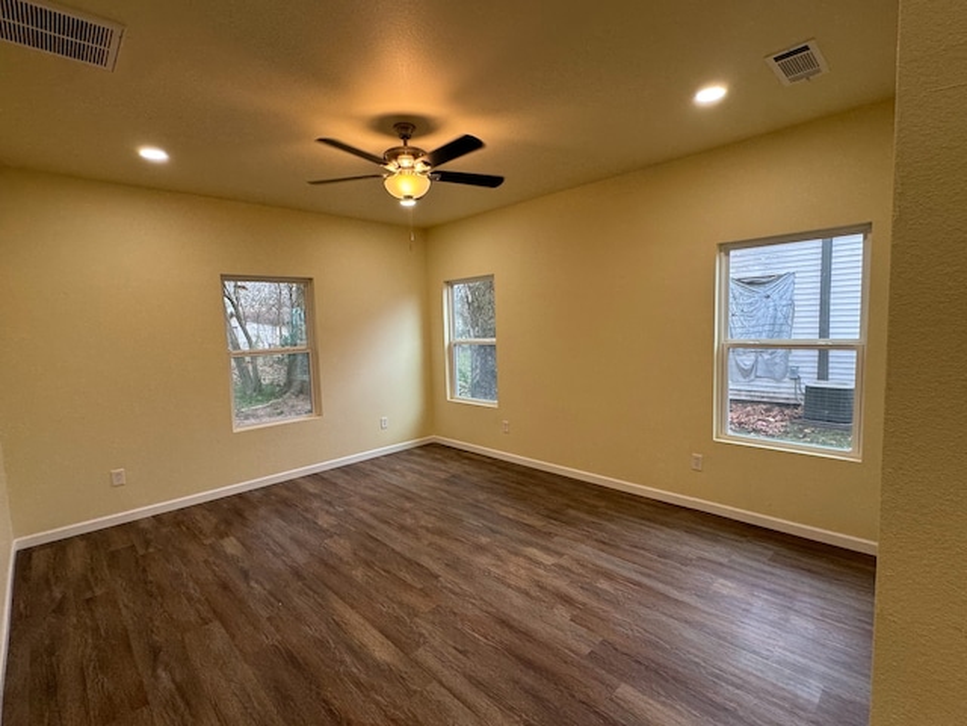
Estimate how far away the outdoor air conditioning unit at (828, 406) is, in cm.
296.5
